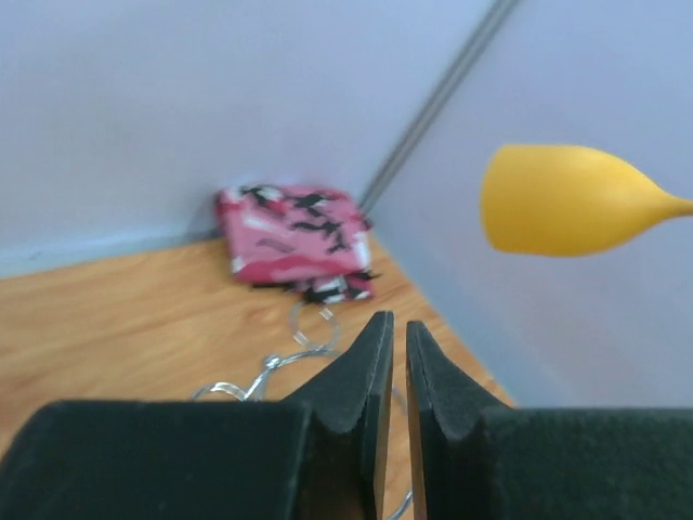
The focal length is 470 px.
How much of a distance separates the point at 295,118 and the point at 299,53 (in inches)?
4.48

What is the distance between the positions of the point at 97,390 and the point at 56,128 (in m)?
0.279

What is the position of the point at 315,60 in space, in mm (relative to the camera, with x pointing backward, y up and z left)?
(-658, 277, 41)

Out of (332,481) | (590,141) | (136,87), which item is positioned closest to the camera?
(332,481)

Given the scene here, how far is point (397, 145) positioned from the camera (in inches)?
38.34

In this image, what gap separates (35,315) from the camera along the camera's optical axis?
1.835ft

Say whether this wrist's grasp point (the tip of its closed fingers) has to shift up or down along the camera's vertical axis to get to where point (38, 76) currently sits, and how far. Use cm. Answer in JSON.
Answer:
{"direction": "up", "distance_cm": 19.0}

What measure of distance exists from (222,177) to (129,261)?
0.581 ft

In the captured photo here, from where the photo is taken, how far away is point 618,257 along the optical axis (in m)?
0.741

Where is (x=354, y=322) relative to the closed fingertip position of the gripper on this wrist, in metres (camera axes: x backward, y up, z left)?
(-0.648, -0.085, 0.001)

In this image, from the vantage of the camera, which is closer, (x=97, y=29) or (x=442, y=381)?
(x=442, y=381)

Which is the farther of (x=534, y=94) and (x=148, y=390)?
(x=534, y=94)

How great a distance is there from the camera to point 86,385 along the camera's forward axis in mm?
531

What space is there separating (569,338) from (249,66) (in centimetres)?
69.5

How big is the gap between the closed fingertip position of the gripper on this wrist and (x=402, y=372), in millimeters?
56

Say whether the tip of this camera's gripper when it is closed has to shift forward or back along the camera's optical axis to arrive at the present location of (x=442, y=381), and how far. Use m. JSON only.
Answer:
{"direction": "back", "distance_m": 0.062}

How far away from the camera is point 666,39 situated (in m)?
0.638

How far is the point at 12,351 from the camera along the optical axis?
522mm

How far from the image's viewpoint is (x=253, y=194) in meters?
0.754

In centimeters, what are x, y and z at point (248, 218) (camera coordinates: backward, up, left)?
(-73.3, 6.3, 14.6)

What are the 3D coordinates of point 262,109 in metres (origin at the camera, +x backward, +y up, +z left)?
(-0.669, 0.209, 0.115)

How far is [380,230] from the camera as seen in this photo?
1068 millimetres

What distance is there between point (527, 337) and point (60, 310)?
0.753 m

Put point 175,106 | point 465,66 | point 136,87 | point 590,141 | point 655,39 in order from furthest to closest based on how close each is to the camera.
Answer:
point 465,66, point 590,141, point 655,39, point 175,106, point 136,87

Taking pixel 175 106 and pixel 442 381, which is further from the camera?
pixel 175 106

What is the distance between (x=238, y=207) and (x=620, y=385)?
28.18 inches

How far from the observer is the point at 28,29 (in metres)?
0.431
